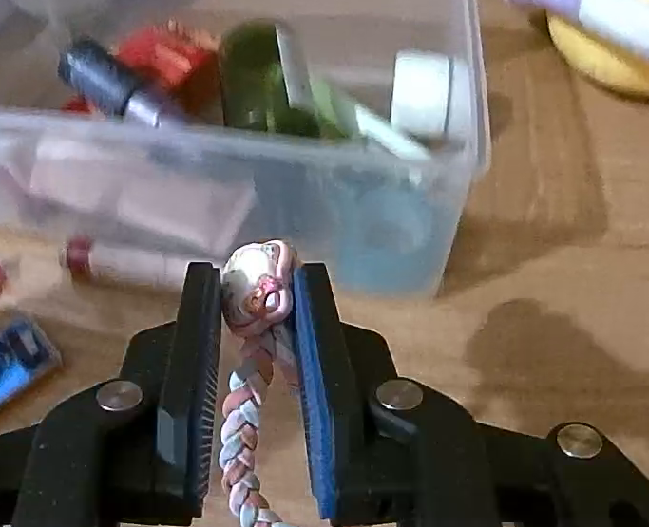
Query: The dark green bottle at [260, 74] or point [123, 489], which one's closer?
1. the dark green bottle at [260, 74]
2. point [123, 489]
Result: 2.
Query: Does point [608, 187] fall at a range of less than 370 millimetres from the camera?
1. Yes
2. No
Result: 1.
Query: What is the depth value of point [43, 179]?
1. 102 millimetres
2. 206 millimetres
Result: 2.
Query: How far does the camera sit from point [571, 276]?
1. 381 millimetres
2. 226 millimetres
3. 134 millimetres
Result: 2.
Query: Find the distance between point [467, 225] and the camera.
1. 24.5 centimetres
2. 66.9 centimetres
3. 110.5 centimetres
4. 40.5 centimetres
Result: 1.
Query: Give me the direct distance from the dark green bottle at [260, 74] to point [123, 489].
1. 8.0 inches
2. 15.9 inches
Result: 1.
